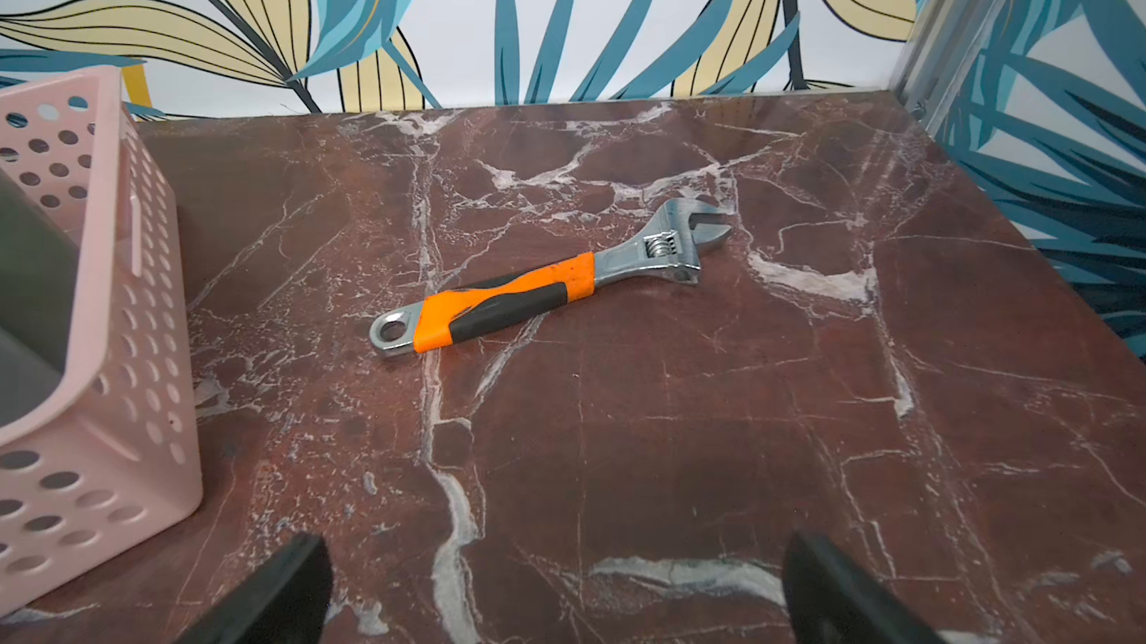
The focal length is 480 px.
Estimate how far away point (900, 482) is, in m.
0.190
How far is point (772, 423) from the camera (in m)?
0.208
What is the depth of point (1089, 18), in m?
0.294
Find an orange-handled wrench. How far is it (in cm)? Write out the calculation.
Pixel: (468, 312)
Endpoints: (395, 355), (726, 224)
Size in pixels = sqrt((726 - 395)**2 + (355 - 224)**2) = 356 px
Real size ~ 19.2 cm
Distance from the camera = focal length * real size / size in pixels = 480 * 19.2 / 356 = 25.9 cm
